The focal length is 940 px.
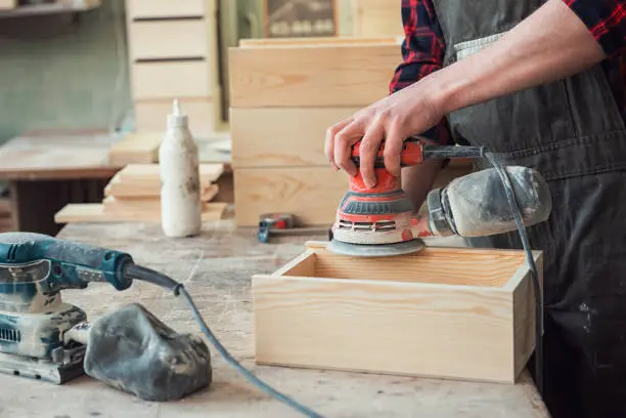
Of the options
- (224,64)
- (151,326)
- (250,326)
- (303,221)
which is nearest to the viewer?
(151,326)

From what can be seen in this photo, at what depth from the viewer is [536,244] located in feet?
5.94

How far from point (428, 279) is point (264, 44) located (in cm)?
115

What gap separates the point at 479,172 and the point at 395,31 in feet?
5.32

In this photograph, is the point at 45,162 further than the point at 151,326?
Yes

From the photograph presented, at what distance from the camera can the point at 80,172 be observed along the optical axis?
11.2 ft

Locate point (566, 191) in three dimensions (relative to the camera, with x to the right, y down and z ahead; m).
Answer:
(0.48, -0.03, 1.78)

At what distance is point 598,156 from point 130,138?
7.39 ft

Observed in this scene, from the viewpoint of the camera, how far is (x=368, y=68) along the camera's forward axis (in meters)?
2.36

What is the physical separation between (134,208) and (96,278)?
1174 mm

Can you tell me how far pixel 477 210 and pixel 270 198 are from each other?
1.06m

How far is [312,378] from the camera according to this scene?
1.36m

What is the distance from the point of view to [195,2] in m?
3.97

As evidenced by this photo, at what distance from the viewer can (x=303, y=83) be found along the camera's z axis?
2.34 metres

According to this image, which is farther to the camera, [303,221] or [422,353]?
[303,221]

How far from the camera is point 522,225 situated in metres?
1.38

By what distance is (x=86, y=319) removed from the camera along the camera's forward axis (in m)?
1.49

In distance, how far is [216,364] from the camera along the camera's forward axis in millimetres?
1418

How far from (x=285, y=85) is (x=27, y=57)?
2.48 meters

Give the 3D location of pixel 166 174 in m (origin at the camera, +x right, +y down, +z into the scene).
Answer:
(-0.36, -0.08, 2.29)

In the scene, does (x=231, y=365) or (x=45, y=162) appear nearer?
(x=231, y=365)

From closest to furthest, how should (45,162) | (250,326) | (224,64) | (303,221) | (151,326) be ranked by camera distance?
(151,326) < (250,326) < (303,221) < (45,162) < (224,64)

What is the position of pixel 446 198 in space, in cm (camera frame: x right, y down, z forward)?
(21, -2, 146)
